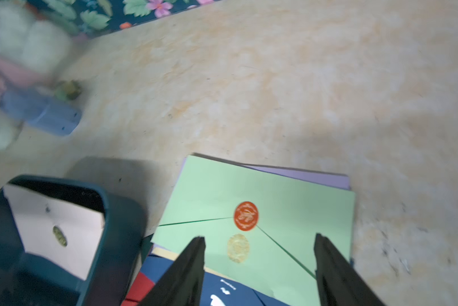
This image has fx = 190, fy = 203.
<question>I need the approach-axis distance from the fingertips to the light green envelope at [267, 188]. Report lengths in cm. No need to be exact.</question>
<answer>12 cm from the fingertips.</answer>
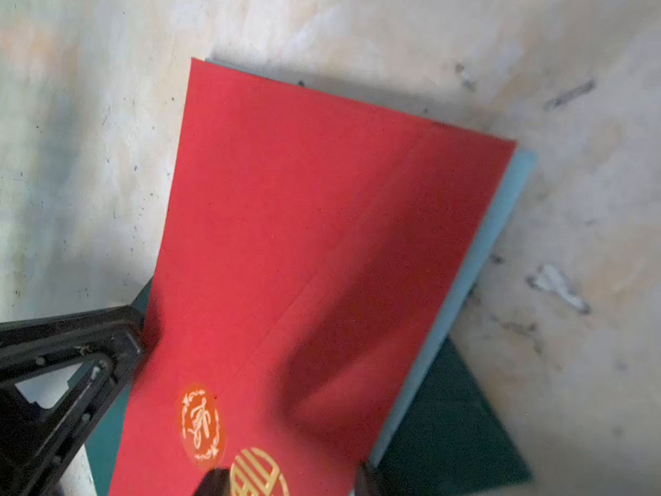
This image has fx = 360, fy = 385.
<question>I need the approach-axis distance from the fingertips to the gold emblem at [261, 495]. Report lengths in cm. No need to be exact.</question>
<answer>1 cm from the fingertips.</answer>
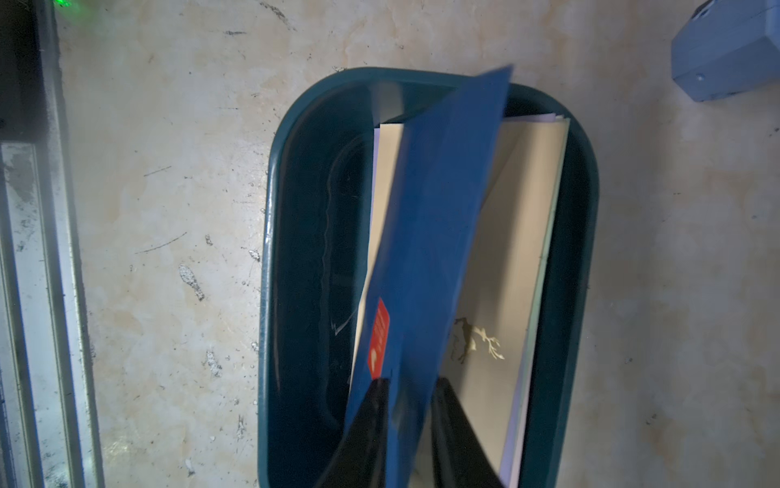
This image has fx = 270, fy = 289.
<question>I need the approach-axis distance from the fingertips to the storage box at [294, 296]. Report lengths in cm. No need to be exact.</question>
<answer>7 cm from the fingertips.</answer>
